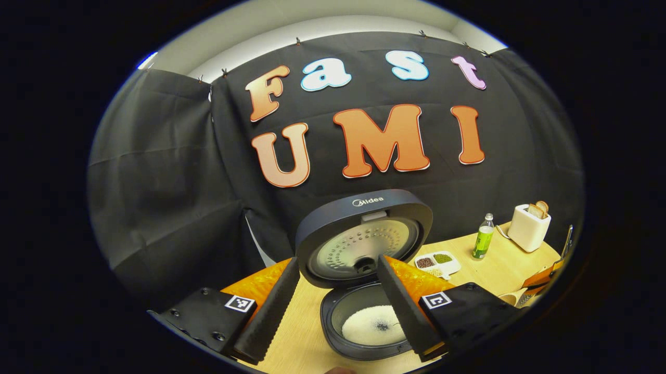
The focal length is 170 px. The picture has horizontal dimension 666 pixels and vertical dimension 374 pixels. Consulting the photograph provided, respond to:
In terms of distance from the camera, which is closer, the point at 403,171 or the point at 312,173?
the point at 403,171

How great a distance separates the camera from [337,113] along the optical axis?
0.594 metres

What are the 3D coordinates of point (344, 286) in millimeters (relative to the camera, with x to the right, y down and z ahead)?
(26, 232, 297)

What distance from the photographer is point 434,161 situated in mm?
562

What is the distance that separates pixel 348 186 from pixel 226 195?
0.648 metres

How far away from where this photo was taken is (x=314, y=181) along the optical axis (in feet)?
2.332

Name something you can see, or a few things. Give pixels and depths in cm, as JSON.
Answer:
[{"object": "rice cooker", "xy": [364, 228], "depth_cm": 21.6}, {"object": "orange mat", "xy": [255, 283], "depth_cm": 9.0}]

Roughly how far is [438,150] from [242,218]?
106.4 cm

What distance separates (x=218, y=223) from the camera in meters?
0.666

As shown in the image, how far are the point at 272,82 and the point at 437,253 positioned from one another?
1.164 meters

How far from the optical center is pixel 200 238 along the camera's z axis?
525 mm

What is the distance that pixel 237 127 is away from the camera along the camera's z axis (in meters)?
0.774

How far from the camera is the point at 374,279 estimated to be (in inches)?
12.05

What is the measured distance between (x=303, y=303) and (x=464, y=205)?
0.762 m

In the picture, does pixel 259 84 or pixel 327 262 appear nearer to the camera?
pixel 327 262

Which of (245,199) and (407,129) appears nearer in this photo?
(407,129)

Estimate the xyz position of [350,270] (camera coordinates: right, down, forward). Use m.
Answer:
(0.036, 0.180, 0.290)

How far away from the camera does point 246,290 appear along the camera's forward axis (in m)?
0.079
